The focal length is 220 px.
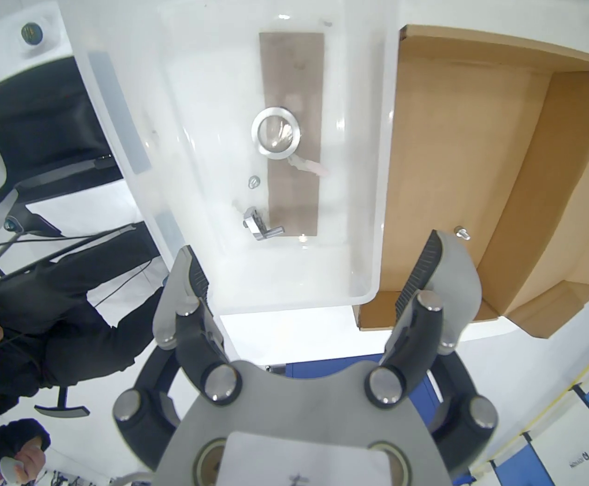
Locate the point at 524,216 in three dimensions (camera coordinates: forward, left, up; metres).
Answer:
(0.259, -0.289, 0.033)

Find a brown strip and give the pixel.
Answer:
(293,67)

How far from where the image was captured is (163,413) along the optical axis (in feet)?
0.233

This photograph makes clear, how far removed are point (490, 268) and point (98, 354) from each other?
1146mm

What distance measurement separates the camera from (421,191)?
26.3cm

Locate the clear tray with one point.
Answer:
(384, 160)

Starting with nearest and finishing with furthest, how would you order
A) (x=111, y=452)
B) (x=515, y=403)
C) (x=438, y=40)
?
(x=438, y=40)
(x=515, y=403)
(x=111, y=452)

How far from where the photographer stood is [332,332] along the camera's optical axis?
415mm

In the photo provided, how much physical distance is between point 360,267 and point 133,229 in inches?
35.39

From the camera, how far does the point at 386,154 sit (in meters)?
0.165

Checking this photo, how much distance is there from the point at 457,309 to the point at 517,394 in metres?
3.727

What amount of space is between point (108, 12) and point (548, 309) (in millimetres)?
606

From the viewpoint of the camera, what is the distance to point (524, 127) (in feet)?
0.730

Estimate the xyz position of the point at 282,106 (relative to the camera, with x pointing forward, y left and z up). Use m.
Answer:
(0.218, 0.010, 0.139)

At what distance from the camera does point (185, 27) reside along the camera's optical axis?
7.08 inches

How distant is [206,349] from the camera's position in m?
0.073

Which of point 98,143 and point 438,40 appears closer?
point 438,40

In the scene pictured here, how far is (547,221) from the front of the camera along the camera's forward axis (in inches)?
9.26

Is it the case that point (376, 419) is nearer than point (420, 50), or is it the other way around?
point (376, 419)
